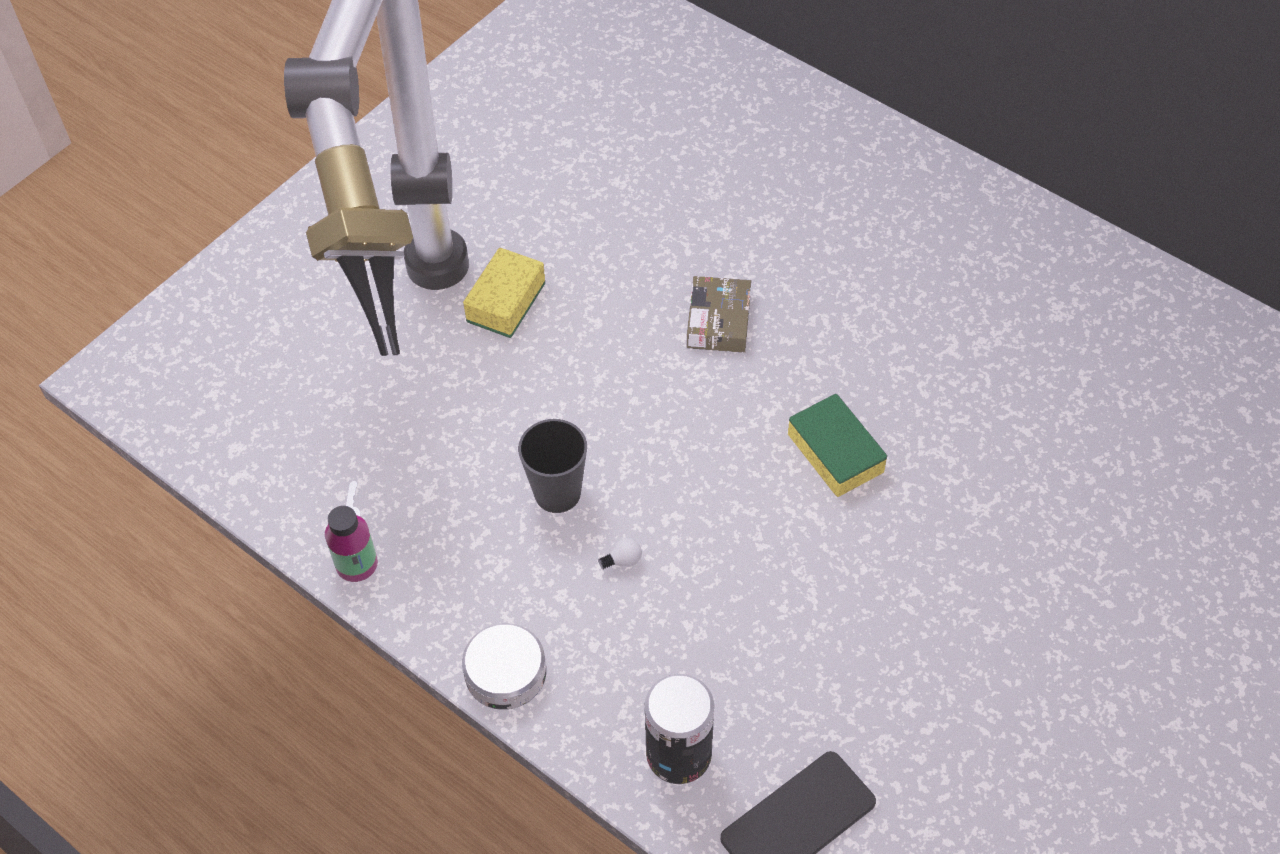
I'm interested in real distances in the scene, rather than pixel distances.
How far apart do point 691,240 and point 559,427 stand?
0.374 meters

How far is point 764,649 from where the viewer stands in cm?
171.1

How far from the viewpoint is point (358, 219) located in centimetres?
156.5

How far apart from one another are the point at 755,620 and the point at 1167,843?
460 millimetres

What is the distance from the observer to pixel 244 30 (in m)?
3.296

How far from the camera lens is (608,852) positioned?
2.336 meters

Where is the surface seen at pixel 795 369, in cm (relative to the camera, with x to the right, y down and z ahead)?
(18.1, -6.7, 191.2)

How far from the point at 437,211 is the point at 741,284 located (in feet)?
1.207

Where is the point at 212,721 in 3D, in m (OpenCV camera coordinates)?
(-0.641, 0.442, 2.458)

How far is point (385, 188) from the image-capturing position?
2080 mm

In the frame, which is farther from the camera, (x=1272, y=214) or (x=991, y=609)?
(x=1272, y=214)

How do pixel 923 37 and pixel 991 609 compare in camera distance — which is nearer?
pixel 991 609

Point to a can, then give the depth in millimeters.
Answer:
(679, 728), 1532 millimeters

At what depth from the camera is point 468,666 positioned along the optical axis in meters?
1.667

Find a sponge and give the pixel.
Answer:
(837, 445)

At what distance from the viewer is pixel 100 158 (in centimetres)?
310.6

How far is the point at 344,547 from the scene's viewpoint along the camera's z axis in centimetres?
170.6

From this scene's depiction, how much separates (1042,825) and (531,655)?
53.3cm

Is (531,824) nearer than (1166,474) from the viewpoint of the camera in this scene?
No
